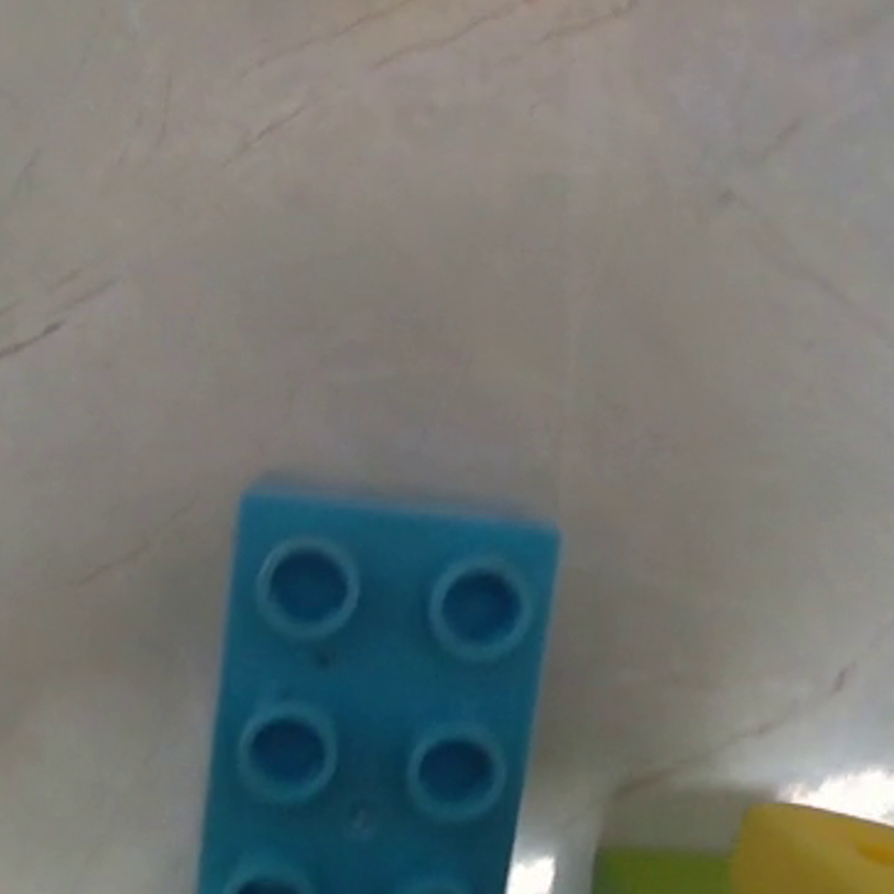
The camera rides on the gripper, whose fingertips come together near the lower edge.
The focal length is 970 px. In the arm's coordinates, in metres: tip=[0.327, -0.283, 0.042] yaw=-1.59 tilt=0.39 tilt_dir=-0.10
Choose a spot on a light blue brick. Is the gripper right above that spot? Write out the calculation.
Light blue brick: pixel (371, 811)
Spot straight below the gripper: (350, 849)
Gap right in the picture ≈ 0.002 m
Gap up in the picture ≈ 0.004 m
Picture right, in the arm's axes = (cos(yaw), sin(yaw)) = (cos(-1.59), sin(-1.59)) = (-0.019, -1.000)
Picture up, in the arm's axes = (-sin(yaw), cos(yaw)) = (1.000, -0.019)
Move = gap right × picture right + gap up × picture up = 0.002 × (-0.019, -1.000) + 0.004 × (1.000, -0.019) = (0.004, -0.002) m
Goal = tip + move = (0.327, -0.283) + (0.004, -0.002) = (0.331, -0.285) m
Length of the move = √(0.004² + (-0.002)²) = 0.004 m
Lined up (within 0.02 m)? 0.004 < 0.02, so yes
